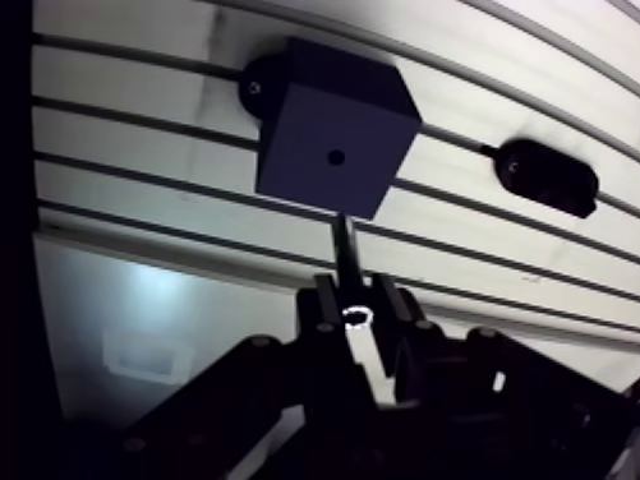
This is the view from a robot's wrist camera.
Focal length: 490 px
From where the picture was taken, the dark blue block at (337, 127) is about 10.0 inches away.
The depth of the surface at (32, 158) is 13.2 inches.
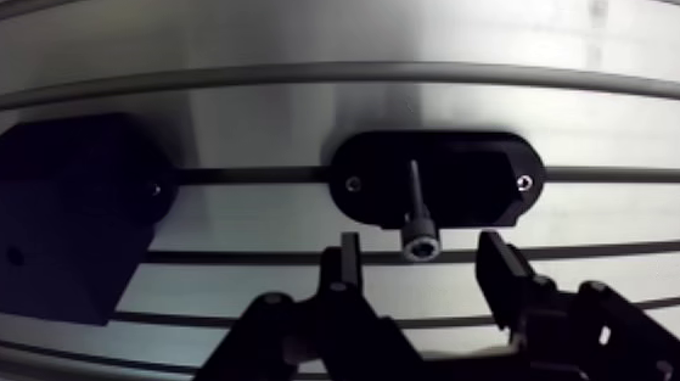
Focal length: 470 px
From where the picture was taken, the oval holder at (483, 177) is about 8.3 inches away.
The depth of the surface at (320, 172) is 9.0 inches.
